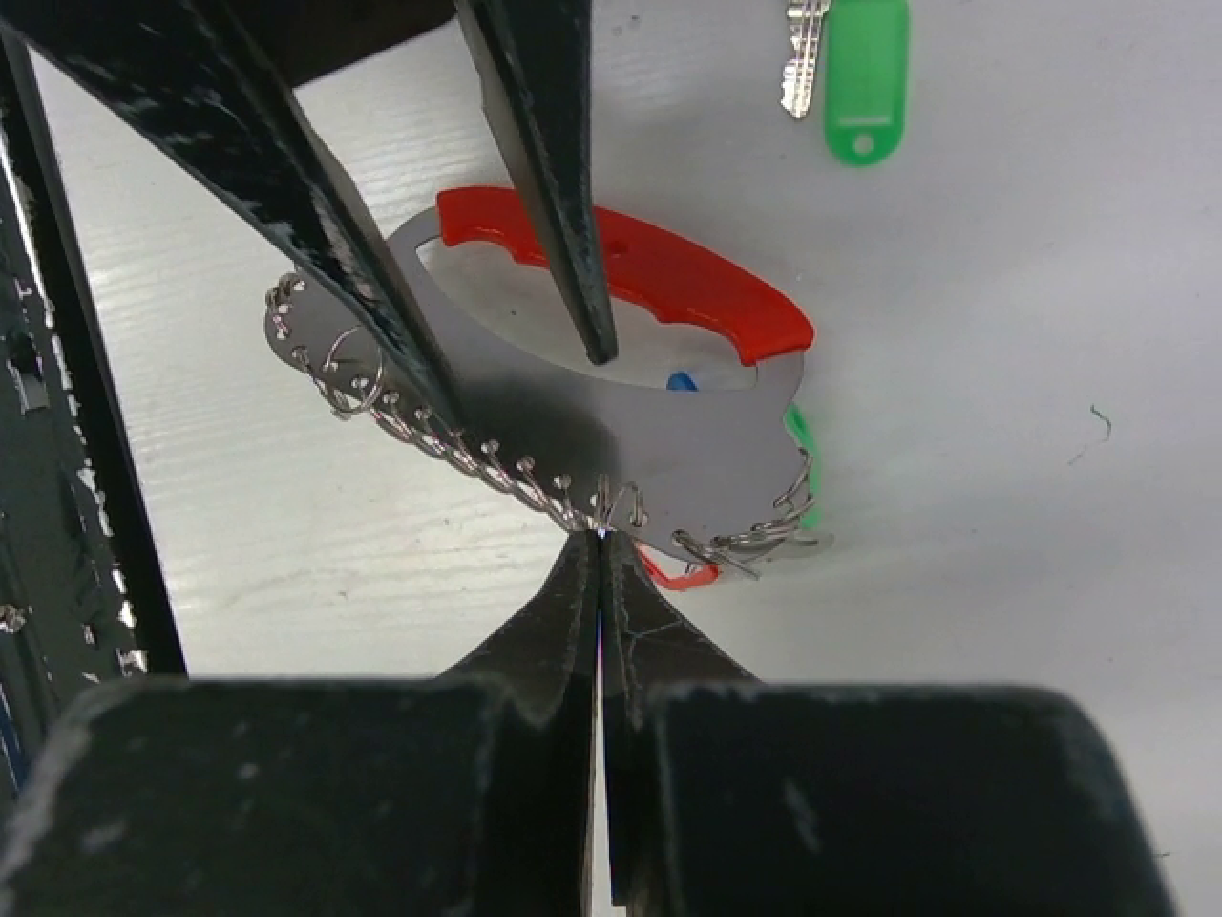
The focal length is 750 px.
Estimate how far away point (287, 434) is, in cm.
24.2
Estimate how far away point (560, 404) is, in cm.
17.7
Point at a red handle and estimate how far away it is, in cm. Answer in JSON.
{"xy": [659, 272], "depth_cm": 19.9}
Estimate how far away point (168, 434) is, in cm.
24.7
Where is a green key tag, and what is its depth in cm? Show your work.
Location: (867, 29)
Edges: (825, 83), (905, 83)
Apparent size = 905 - 825 = 80 px
Real size: about 2.2 cm
Depth = focal length * real size / apparent size = 750 * 2.2 / 80 = 20.6 cm
